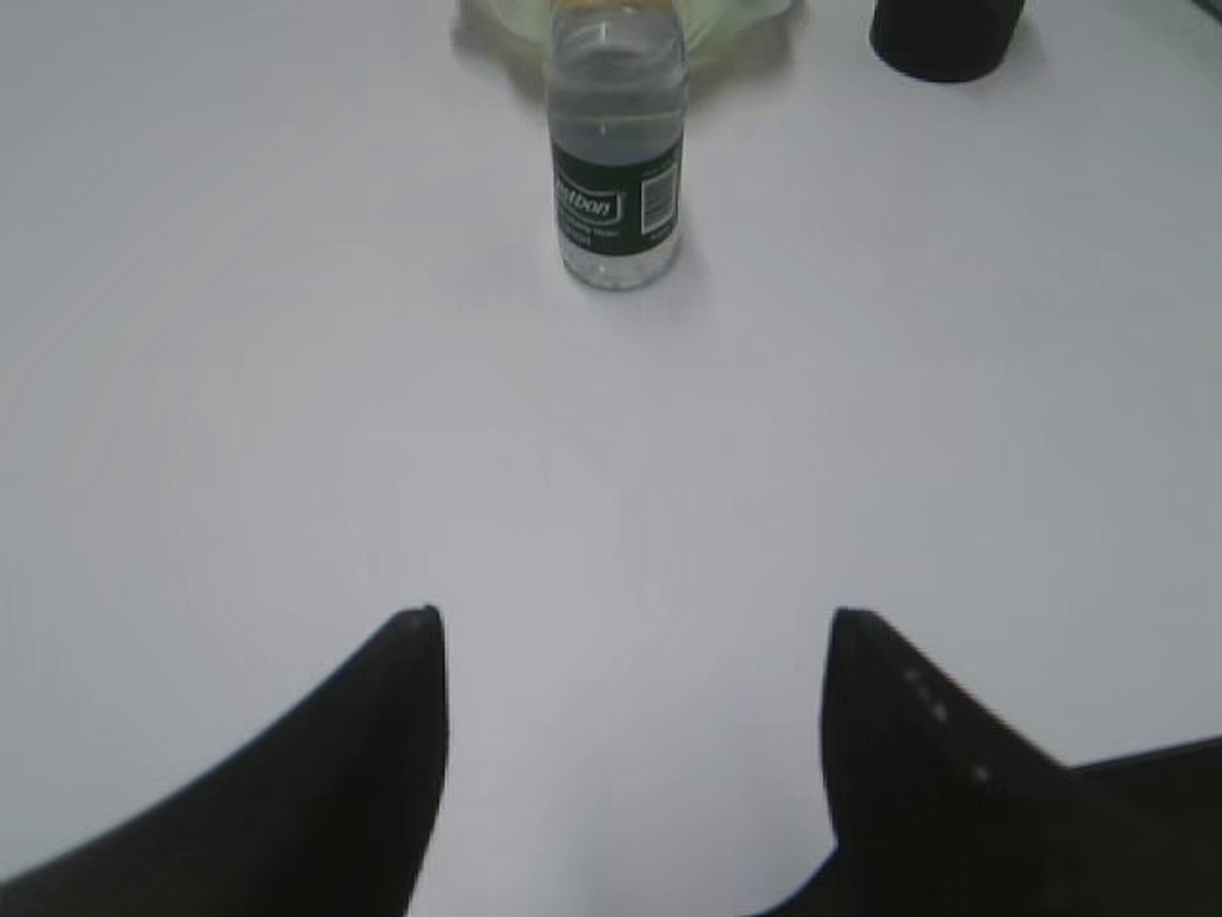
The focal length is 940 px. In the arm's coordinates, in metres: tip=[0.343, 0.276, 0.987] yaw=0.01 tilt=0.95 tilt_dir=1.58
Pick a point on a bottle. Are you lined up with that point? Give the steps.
Bottle: at (617, 58)
Spot straight below the gripper: (610, 902)
Gap right in the picture ≈ -0.001 m
Gap up in the picture ≈ 0.271 m
Picture right, in the arm's axes = (cos(yaw), sin(yaw)) = (cos(0.01), sin(0.01)) = (1.000, 0.010)
Picture up, in the arm's axes = (-sin(yaw), cos(yaw)) = (-0.010, 1.000)
Move = gap right × picture right + gap up × picture up = -0.001 × (1.000, 0.010) + 0.271 × (-0.010, 1.000) = (-0.004, 0.271) m
Goal = tip + move = (0.343, 0.276) + (-0.004, 0.271) = (0.339, 0.547) m
Distance to move = √((-0.004)² + 0.271²) = 0.271 m
Lined up (within 0.02 m)? 0.271 ≥ 0.02, so no
